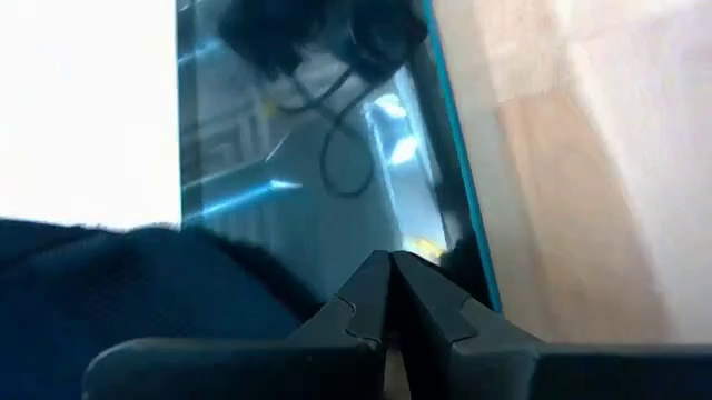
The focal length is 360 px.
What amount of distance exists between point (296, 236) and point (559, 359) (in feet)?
0.32

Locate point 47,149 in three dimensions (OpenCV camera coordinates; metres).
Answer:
(-0.148, -0.026, 0.169)

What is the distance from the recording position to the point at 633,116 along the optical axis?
0.10m

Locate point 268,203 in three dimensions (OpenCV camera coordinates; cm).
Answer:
(-3.2, 0.0, 12.9)

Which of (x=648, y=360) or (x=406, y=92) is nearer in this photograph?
(x=648, y=360)

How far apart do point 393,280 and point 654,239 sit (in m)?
0.07

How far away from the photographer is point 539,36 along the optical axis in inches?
4.20

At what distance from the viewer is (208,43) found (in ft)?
0.49

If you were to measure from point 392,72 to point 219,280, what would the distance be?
9.3cm

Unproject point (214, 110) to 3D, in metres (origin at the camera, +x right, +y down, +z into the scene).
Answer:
(-0.058, -0.037, 0.143)

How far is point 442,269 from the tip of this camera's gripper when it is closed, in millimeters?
15

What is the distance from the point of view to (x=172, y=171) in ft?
0.47

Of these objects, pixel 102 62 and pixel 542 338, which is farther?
pixel 102 62

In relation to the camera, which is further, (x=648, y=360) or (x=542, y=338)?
(x=542, y=338)

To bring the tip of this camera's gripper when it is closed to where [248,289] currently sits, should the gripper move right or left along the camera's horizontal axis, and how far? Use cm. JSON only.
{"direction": "left", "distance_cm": 4.8}

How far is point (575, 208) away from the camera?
9.7 centimetres

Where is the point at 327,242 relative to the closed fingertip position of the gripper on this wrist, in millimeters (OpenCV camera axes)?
(-20, -6, 10)

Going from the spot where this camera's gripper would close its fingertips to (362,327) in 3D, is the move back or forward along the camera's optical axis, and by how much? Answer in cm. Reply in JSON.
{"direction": "back", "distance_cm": 4.9}

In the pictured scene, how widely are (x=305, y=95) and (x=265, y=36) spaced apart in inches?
1.29

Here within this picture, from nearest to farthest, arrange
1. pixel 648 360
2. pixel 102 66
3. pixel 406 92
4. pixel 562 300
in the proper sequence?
pixel 648 360 → pixel 562 300 → pixel 406 92 → pixel 102 66

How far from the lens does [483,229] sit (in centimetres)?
10.5

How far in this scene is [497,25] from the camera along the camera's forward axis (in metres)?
0.11

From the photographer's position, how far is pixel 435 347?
6.7cm

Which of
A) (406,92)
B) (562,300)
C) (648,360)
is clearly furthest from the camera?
(406,92)

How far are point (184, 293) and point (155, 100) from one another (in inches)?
3.34

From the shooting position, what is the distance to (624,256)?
9.2 centimetres

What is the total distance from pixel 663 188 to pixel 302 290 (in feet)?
0.35
